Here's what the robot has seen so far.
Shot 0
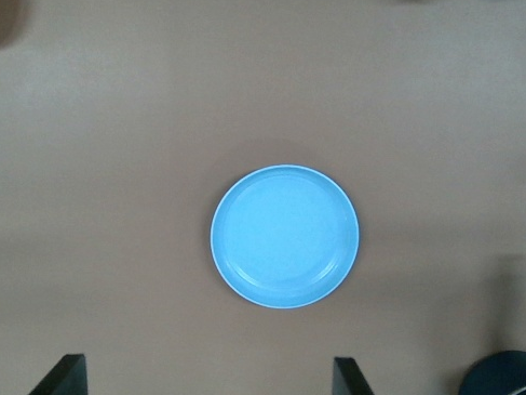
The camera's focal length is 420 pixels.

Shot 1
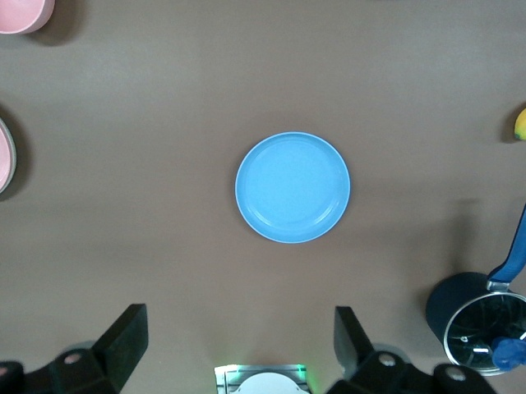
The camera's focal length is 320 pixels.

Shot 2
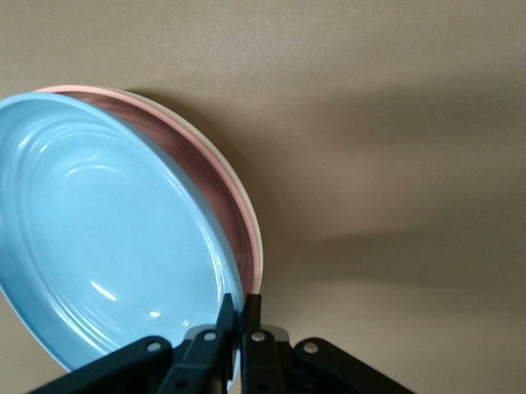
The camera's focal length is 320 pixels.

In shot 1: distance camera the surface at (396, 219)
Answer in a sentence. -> It's 592 millimeters away.
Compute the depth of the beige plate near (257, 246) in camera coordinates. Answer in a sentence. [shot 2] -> It's 188 millimeters away.
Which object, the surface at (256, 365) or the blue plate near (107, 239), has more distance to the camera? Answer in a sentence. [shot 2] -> That would be the blue plate near (107, 239).
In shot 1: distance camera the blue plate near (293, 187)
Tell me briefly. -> Depth: 571 millimeters.
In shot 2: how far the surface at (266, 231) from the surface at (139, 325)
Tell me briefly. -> Best guess: 105 millimeters.
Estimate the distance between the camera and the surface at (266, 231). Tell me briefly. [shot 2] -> 215 millimeters from the camera.
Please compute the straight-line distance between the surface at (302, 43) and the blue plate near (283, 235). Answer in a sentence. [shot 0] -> I'd say 253 millimeters.
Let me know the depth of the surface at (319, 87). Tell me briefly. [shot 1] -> Looks like 533 millimeters.
